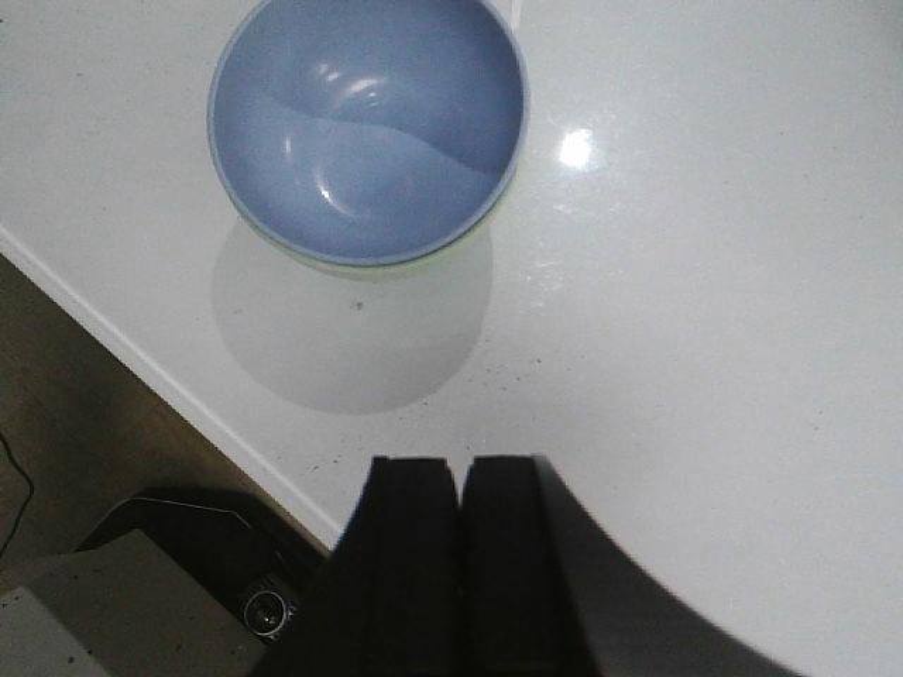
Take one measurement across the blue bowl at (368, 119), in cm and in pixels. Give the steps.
True size ≈ 13.2 cm
Edges: (209, 133), (522, 133)
Size in the image = 522 − 209 = 313 px
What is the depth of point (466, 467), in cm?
31.6
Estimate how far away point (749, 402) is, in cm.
32.3
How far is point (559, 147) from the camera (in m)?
0.367
